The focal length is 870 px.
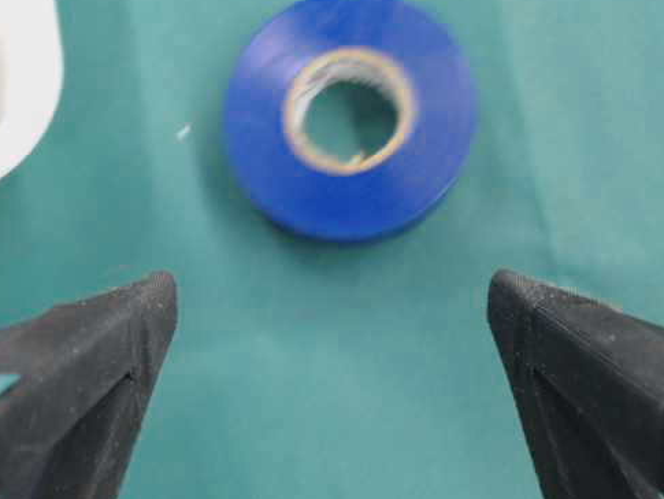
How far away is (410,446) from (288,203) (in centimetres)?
8.0

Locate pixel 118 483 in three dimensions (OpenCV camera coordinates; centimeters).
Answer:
(-3.5, 3.8, 14.0)

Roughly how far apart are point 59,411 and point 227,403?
0.486 feet

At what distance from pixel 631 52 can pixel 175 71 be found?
0.470 ft

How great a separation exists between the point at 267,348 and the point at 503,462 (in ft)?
0.252

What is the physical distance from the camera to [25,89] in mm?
239

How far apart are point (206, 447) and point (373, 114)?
0.114 m

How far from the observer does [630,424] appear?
0.328ft

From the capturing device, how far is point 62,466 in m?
0.132

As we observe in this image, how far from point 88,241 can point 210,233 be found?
39 millimetres

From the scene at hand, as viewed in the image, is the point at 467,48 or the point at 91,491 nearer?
the point at 91,491

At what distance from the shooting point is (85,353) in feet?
0.401

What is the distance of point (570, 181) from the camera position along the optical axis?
0.878ft

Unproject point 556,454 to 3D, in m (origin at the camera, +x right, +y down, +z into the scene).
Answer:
(0.034, 0.031, 0.132)

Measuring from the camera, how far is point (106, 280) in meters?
0.269

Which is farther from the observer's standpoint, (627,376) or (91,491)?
(91,491)

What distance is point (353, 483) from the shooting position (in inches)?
10.07

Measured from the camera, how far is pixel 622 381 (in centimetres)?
10.3

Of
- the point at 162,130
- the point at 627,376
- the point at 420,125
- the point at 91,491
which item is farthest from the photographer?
the point at 162,130

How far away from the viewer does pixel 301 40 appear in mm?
262

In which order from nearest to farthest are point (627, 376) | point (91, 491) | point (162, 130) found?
1. point (627, 376)
2. point (91, 491)
3. point (162, 130)

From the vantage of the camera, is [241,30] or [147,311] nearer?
[147,311]

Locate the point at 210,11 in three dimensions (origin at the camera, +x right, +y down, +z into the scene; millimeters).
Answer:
(-40, -77, 283)
